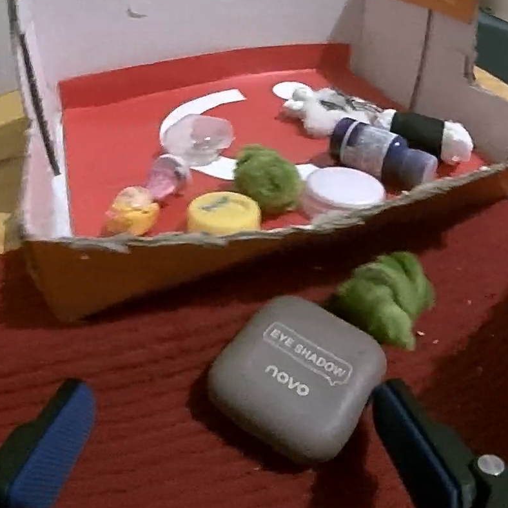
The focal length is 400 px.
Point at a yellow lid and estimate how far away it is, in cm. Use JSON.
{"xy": [222, 214], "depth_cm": 15.9}
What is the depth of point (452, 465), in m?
0.070
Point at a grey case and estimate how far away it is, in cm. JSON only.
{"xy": [296, 376], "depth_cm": 11.5}
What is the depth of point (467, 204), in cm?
20.7
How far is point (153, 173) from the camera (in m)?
0.184
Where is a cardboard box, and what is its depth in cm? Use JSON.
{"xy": [404, 30], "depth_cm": 26.4}
